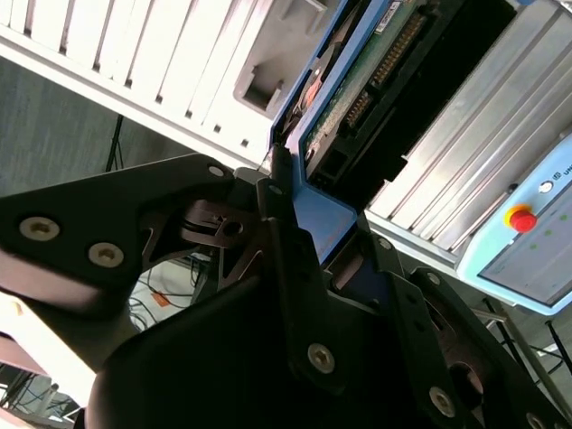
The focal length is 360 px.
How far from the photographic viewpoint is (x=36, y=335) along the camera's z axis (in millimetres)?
68

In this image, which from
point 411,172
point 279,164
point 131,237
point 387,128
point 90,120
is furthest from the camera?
point 90,120

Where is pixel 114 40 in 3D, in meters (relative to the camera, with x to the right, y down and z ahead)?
(-0.200, -0.203, 0.410)

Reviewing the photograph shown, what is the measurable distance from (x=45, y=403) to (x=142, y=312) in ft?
3.262

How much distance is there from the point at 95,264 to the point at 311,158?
0.303 ft

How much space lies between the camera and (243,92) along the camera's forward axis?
0.397 m

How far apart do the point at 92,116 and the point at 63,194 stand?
141.5 centimetres

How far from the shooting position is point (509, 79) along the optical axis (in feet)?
1.393

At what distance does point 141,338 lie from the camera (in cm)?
6.4

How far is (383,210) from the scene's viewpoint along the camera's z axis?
0.522 metres

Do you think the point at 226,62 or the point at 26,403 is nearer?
the point at 226,62

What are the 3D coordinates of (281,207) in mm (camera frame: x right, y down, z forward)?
(-1, -2, 113)

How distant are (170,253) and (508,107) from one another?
1.578 ft

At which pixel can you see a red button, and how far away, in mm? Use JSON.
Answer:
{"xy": [521, 219], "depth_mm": 460}

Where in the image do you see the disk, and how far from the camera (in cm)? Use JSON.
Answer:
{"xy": [359, 98], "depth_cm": 12.1}

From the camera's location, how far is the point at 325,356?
7.0cm

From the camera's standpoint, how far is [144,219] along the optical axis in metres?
0.090

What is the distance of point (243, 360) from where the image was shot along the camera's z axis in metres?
0.068

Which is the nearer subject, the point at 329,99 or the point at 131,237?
the point at 131,237
